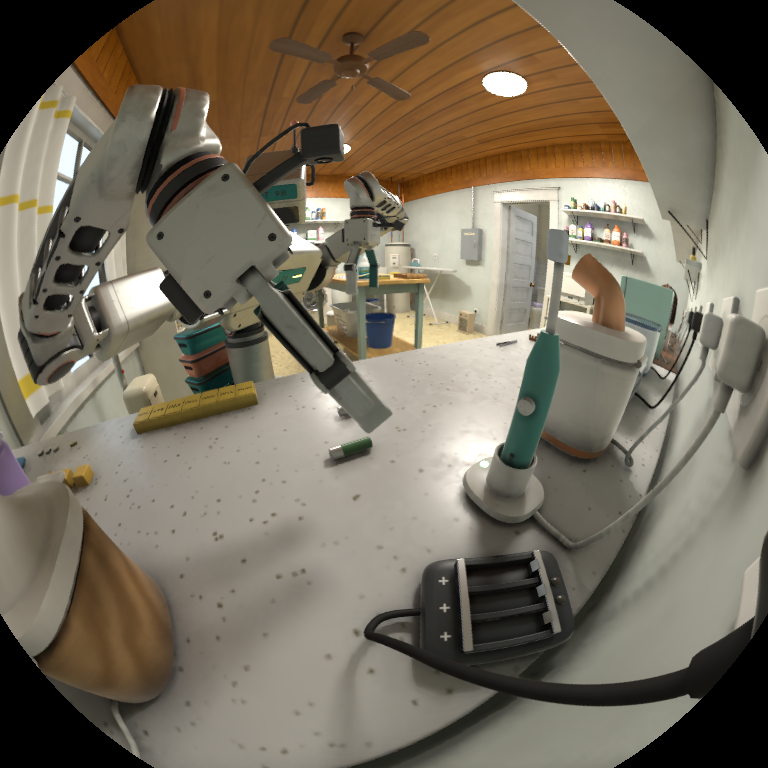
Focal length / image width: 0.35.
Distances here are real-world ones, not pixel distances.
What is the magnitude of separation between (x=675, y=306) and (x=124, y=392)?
2.990 m

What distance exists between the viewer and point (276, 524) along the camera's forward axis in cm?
20.9

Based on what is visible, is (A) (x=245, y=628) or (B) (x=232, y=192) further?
(A) (x=245, y=628)

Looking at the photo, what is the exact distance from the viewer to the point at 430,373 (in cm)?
50.1

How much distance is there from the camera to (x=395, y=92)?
1.030 metres

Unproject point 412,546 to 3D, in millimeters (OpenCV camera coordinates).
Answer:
(24, 134, 194)

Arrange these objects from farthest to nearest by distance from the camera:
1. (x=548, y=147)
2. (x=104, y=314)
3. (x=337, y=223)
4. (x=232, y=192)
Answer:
(x=337, y=223)
(x=548, y=147)
(x=104, y=314)
(x=232, y=192)

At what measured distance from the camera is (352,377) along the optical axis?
0.575 feet

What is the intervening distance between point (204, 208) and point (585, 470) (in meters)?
0.412

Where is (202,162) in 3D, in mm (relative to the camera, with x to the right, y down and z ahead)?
(-101, -123, 89)

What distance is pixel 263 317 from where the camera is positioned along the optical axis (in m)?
0.136

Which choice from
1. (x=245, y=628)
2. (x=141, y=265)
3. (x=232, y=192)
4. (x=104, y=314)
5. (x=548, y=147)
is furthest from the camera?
(x=548, y=147)

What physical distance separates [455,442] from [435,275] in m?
4.464

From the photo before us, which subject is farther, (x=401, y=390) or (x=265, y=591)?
(x=401, y=390)

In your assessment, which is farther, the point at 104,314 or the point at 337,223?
the point at 337,223

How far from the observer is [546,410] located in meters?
0.181

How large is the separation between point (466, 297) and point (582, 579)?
408.3 cm

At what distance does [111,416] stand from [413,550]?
58.77 inches

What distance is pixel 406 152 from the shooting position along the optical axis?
8.956ft

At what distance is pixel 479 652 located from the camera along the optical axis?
96 mm

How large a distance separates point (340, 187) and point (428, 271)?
220.2 centimetres

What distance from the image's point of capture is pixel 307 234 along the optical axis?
3.817 metres

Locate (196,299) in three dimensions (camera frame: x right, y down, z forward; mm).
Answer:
(-92, -41, 106)
